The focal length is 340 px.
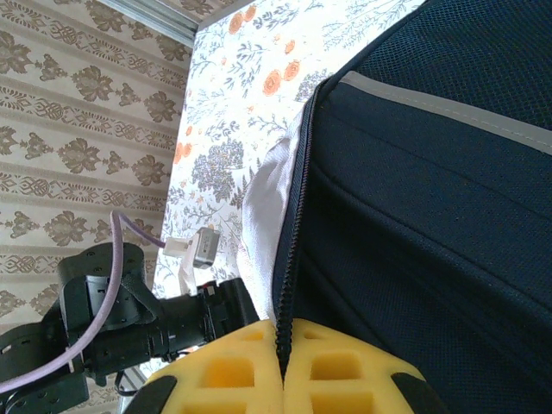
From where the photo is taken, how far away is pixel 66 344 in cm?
30.2

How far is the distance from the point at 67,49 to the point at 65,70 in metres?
0.038

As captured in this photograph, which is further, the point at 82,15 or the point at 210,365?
the point at 82,15

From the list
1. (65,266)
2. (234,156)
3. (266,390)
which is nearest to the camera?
(266,390)

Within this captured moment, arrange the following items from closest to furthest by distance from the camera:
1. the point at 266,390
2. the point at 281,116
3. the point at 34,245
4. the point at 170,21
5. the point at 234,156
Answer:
the point at 266,390 < the point at 281,116 < the point at 234,156 < the point at 34,245 < the point at 170,21

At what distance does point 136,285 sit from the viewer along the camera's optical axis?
29.0 centimetres

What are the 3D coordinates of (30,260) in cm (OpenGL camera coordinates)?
(-45.1, -9.7, -60.6)

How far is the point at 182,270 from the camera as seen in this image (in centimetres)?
41.5

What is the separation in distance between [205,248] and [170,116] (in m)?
0.476

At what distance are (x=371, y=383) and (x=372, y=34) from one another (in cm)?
39.6

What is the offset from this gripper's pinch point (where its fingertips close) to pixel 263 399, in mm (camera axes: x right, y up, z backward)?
(-4, 3, 37)

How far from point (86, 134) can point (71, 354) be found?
0.506 metres

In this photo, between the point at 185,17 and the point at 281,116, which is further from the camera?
the point at 185,17

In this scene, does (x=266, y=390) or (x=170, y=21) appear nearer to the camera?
(x=266, y=390)

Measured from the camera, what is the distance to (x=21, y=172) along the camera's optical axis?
0.583 m

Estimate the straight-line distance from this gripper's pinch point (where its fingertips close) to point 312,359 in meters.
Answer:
0.023

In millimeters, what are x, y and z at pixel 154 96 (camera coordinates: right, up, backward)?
(-268, 240, -727)

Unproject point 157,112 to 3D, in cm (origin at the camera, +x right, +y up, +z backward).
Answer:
(-26.5, 20.6, -73.5)

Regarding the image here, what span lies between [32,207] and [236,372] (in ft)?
2.242

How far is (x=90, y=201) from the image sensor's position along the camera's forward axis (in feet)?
2.179

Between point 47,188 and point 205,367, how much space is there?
0.685m

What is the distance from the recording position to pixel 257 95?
513 mm

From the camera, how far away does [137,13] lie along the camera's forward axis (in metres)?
0.672

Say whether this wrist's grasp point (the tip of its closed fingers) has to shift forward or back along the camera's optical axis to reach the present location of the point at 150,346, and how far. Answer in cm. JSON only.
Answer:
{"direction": "forward", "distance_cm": 22.6}

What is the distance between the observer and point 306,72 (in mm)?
442

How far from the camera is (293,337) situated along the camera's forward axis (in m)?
0.079

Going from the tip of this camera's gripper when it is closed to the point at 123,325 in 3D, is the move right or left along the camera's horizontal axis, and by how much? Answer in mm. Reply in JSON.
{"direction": "left", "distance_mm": 139}
